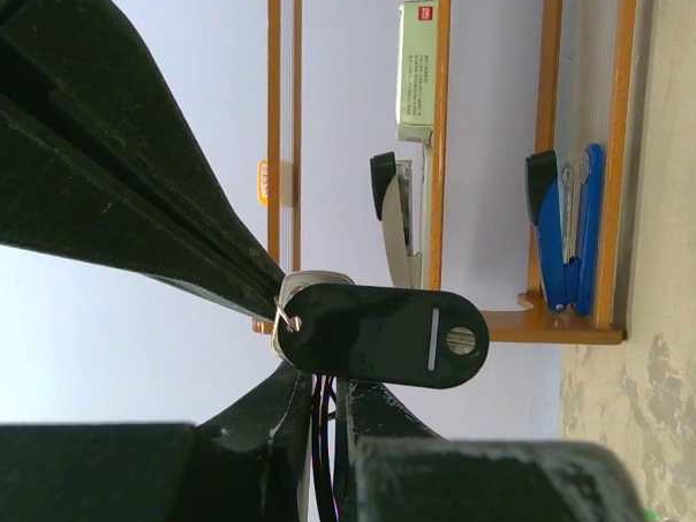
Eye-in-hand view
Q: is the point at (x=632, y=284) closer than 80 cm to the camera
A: yes
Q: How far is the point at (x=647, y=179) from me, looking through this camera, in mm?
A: around 332 mm
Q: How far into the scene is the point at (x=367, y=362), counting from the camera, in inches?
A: around 3.9 in
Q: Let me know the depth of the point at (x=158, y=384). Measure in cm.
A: around 58.8 cm
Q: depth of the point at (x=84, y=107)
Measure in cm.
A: around 7.9 cm
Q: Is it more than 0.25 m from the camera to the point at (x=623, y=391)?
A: yes
